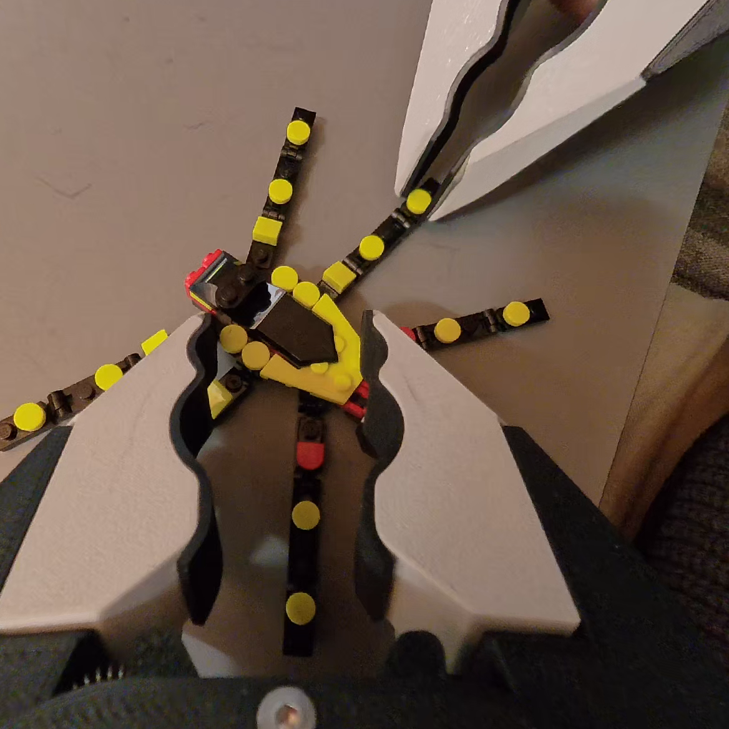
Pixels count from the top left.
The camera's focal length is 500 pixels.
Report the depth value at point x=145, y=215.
6.5 inches from the camera.
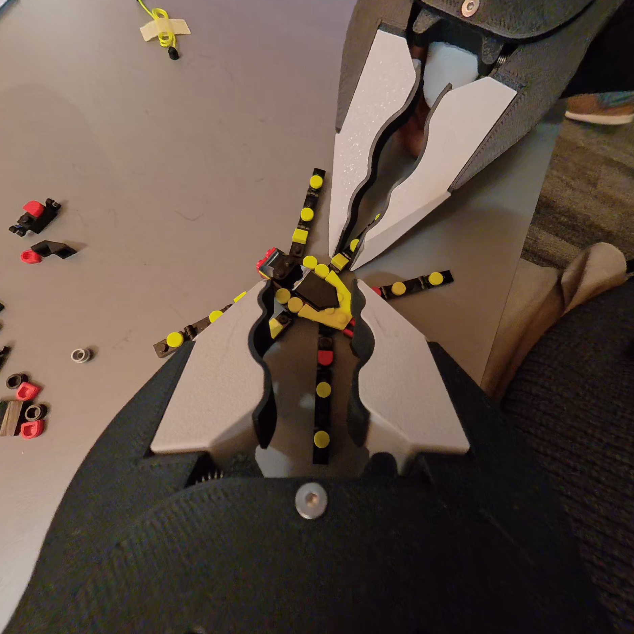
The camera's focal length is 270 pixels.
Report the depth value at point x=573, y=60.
3.9 inches from the camera.
